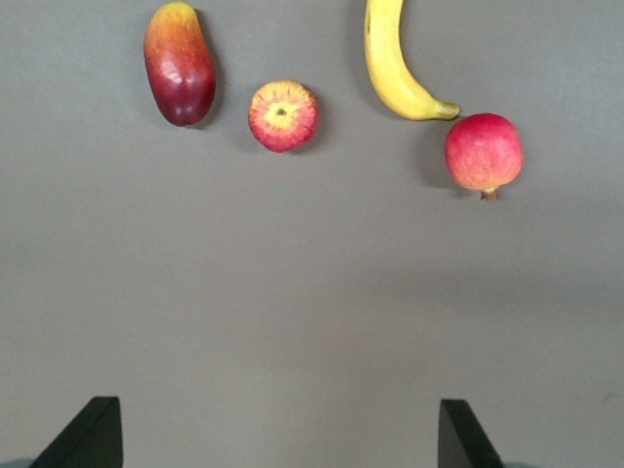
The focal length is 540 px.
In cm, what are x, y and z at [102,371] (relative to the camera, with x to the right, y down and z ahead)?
(-25.4, 16.6, 65.5)

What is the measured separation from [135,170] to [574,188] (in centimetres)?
48.5

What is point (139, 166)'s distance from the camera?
60.1 cm

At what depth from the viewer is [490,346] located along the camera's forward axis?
0.628m

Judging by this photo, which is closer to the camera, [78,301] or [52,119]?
[52,119]

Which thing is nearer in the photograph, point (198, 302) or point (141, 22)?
point (141, 22)

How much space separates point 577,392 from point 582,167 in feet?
0.866

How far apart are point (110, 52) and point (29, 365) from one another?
1.269 feet

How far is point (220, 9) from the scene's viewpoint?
563 mm

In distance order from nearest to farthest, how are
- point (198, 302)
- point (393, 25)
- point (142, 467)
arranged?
point (393, 25) < point (198, 302) < point (142, 467)

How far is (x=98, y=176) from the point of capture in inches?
23.83

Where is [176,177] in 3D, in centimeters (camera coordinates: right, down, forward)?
(-15.2, -6.3, 60.2)

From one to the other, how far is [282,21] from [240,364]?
0.391m

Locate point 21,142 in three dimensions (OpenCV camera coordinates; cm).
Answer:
(-32.5, -10.2, 60.0)

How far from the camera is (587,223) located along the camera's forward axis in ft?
1.947

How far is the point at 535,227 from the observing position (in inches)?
23.50

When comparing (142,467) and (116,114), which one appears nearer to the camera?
(116,114)

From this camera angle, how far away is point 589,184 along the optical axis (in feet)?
1.918

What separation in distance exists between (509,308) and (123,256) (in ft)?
1.468

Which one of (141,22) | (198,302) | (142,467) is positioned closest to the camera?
(141,22)

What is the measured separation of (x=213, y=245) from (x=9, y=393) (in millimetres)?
324

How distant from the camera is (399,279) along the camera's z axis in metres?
0.616

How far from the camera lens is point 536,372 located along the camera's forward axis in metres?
0.632
